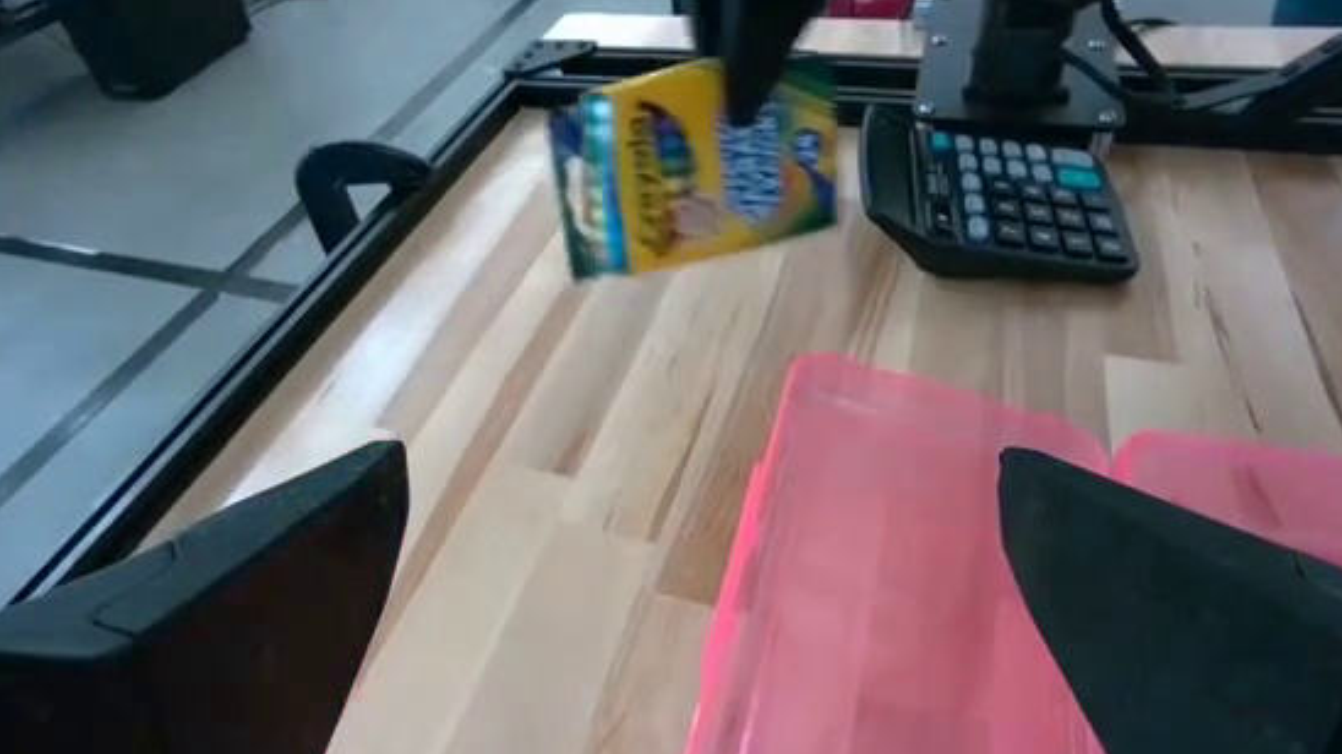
Question: From where the camera sits, is the calculator closer or farther than the box at (694,162)?
A) closer
B) farther
Answer: B

Question: Compared with 0.1 meters, is the box at (694,162) wider?
A) Yes
B) No
Answer: B

Question: In the picture, would the box at (694,162) be moved right or left to get to the calculator?
A) left
B) right
Answer: B

Question: Tell me whether the case at (899,561) is left or right of the box at (694,162) in the image.
A) right
B) left
Answer: A

Question: Up or down in the image: which way must the box at (694,162) move to reach the case at (899,561)?
A) down
B) up
Answer: A

